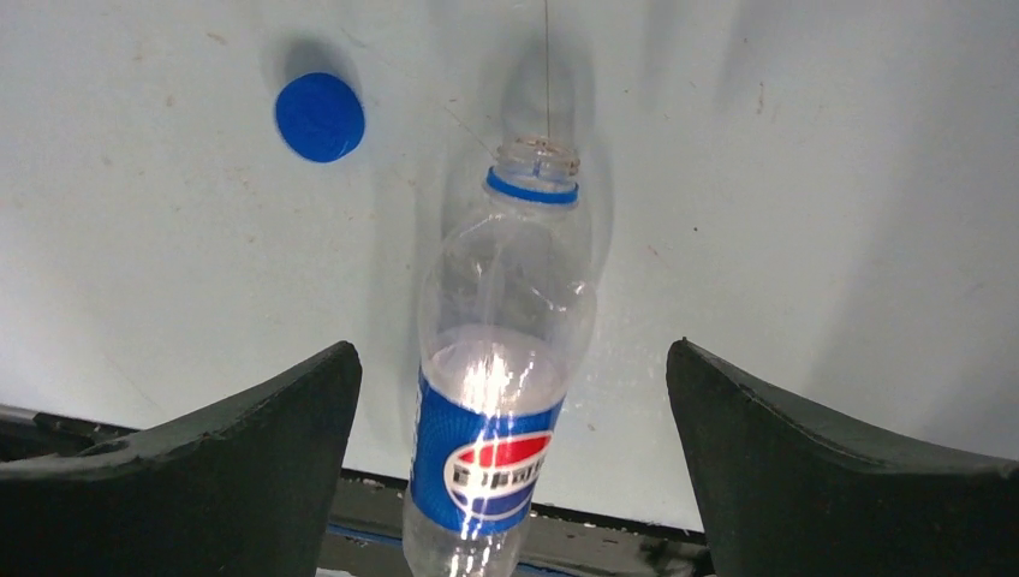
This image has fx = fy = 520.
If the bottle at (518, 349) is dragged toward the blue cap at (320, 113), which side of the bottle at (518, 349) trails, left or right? right
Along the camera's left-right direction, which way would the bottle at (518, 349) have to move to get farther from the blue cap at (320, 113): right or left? right
